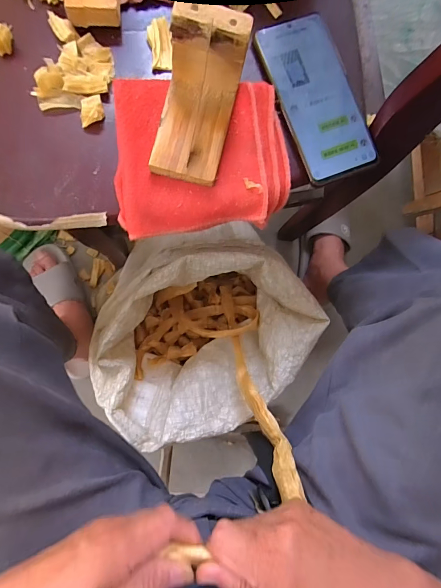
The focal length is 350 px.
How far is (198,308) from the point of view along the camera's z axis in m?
0.64

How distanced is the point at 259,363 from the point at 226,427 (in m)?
0.12

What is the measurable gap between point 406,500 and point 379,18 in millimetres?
584

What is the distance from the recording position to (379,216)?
807 millimetres

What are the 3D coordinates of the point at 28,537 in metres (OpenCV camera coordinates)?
(-0.159, 0.202, 0.286)

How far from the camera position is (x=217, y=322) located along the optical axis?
65.0 centimetres

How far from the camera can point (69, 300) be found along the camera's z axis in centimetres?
66.4

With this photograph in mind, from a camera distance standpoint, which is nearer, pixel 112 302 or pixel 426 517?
pixel 426 517

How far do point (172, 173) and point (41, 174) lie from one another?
121 mm

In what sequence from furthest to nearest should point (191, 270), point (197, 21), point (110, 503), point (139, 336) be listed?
point (139, 336), point (191, 270), point (110, 503), point (197, 21)

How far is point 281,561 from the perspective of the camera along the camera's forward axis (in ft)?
0.77

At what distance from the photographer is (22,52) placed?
0.33m

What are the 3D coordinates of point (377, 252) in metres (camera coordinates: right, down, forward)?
(0.254, -0.068, 0.560)

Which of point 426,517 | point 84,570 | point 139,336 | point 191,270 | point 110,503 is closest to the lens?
point 84,570

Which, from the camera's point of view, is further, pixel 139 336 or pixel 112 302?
pixel 139 336

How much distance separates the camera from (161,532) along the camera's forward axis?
246 millimetres

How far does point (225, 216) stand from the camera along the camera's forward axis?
1.111 ft

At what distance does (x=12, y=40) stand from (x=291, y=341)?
0.48 metres

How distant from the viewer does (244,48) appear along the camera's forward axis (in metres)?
0.27

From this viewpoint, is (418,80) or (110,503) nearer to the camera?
(418,80)

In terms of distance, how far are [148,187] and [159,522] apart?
27.2 cm

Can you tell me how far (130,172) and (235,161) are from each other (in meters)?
0.10

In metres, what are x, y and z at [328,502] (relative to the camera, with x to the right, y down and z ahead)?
(0.103, 0.200, 0.331)
